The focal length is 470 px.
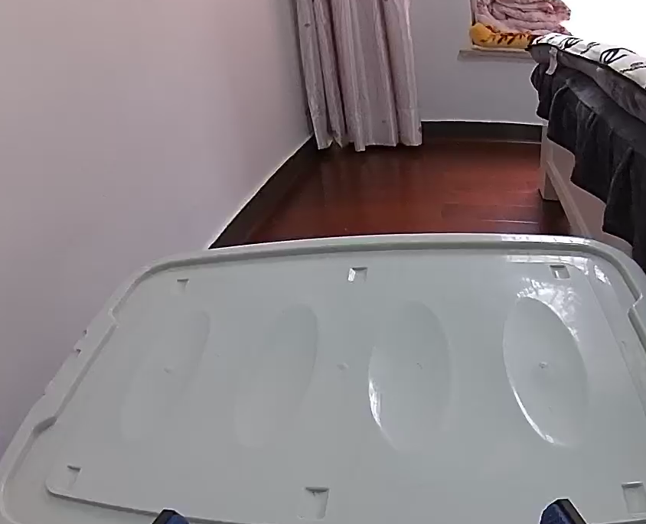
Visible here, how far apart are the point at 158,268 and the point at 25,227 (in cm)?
30.2

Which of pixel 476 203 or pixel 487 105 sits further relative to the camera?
pixel 487 105

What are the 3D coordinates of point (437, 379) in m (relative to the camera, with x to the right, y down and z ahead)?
(0.087, 0.087, 0.341)

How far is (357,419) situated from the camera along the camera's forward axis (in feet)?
1.043

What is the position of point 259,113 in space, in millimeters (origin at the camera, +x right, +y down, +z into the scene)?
(-212, -502, 1513)

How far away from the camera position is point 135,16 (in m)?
0.882

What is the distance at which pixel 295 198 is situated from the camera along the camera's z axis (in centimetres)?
166.0

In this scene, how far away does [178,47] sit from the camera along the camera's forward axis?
1054 mm

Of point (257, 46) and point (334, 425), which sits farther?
point (257, 46)

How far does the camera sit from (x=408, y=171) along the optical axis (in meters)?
1.725

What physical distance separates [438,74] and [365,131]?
1.301 ft

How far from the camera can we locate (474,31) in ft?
5.636

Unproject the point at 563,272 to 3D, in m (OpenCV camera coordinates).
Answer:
(0.241, 0.001, 0.435)

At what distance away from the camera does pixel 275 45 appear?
1.606 metres

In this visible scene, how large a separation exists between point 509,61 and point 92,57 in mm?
1607

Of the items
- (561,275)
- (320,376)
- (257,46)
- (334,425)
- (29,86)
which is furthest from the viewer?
(257,46)

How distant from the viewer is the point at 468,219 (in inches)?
52.57

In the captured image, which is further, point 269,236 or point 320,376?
point 269,236

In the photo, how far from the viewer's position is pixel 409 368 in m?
0.356

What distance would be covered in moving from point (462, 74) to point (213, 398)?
185.8 cm

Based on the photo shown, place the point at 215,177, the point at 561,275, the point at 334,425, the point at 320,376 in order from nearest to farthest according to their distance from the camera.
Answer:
1. the point at 334,425
2. the point at 320,376
3. the point at 561,275
4. the point at 215,177

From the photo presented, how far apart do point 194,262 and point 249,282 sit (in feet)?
0.331

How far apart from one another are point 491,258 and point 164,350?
1.124 ft
